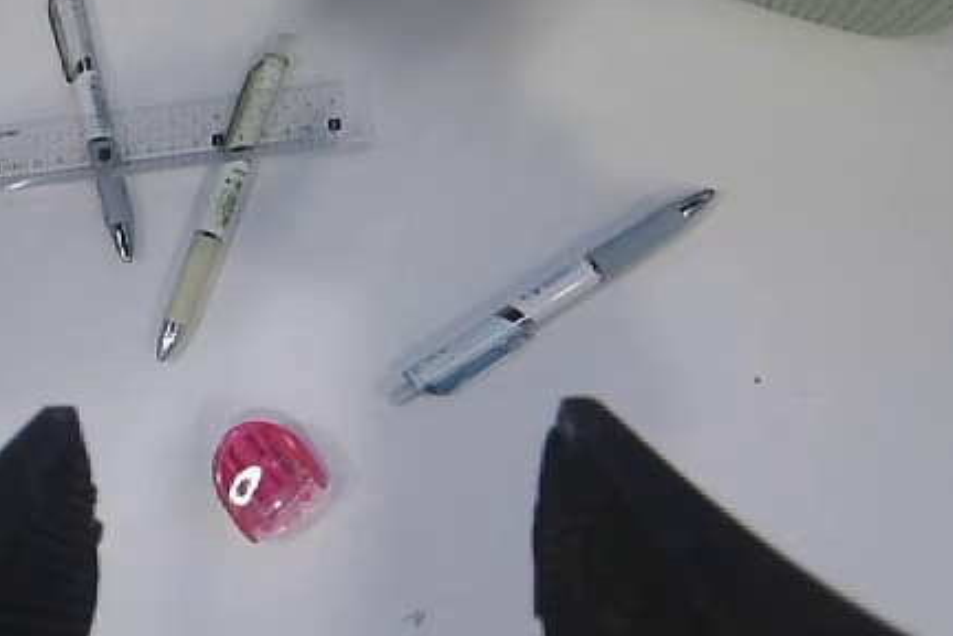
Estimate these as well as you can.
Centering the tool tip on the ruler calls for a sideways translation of 4 inches to the left.
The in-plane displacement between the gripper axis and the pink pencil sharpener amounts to 0 inches to the left and 7 inches down.
